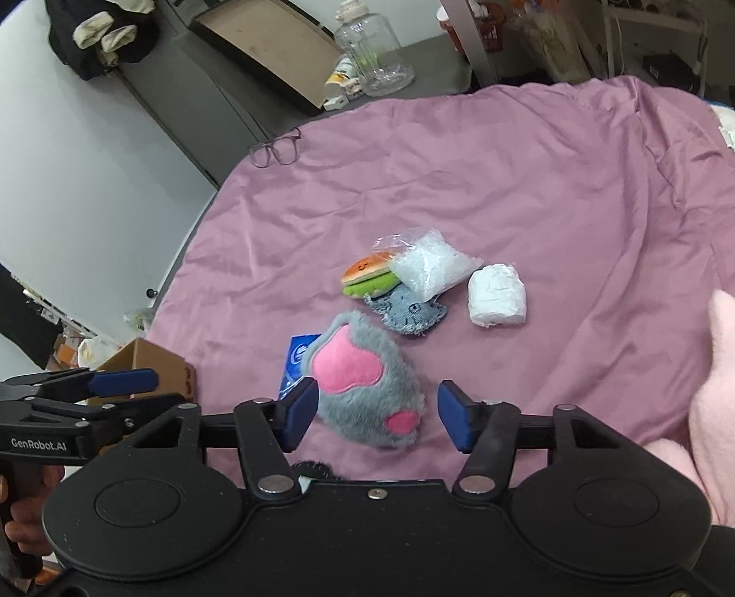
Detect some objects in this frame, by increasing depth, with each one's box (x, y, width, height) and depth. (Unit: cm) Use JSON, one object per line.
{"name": "gray plush toy", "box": [301, 311, 123, 136], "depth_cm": 21.0}
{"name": "white wrapped roll", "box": [469, 264, 57, 63], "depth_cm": 24.1}
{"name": "clear plastic bag", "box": [373, 229, 110, 73], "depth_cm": 27.0}
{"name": "blue denim plush toy", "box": [365, 283, 82, 52], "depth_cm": 28.1}
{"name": "hamburger plush toy", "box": [341, 251, 59, 48], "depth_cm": 29.8}
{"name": "blue packet", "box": [278, 334, 43, 66], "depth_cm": 29.9}
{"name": "cardboard box", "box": [88, 338, 108, 68], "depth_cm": 35.2}
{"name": "red basket", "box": [439, 2, 67, 54], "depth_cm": 51.3}
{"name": "clear plastic jar", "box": [335, 0, 80, 97], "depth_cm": 53.7}
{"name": "eyeglasses", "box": [249, 128, 52, 41], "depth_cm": 55.9}
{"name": "cardboard box", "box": [190, 0, 152, 115], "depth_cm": 67.1}
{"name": "clear plastic bag", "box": [78, 336, 42, 34], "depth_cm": 107.8}
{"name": "clear plastic bag", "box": [124, 307, 31, 31], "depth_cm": 112.1}

